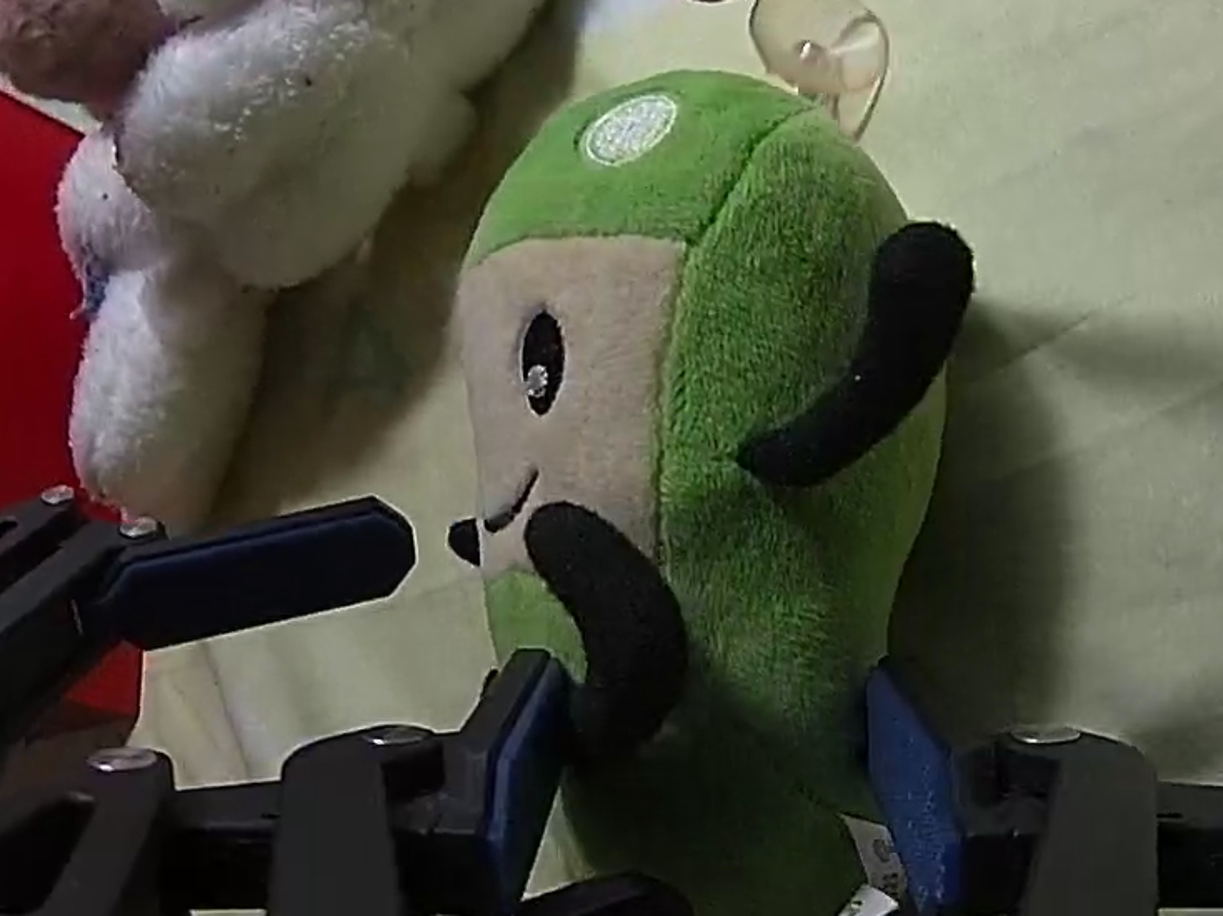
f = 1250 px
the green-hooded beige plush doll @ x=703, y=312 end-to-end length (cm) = 9.9
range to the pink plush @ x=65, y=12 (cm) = 24.4
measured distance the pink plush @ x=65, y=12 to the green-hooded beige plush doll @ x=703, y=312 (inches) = 7.5
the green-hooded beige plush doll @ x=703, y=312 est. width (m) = 0.054
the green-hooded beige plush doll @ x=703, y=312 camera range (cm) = 14.2
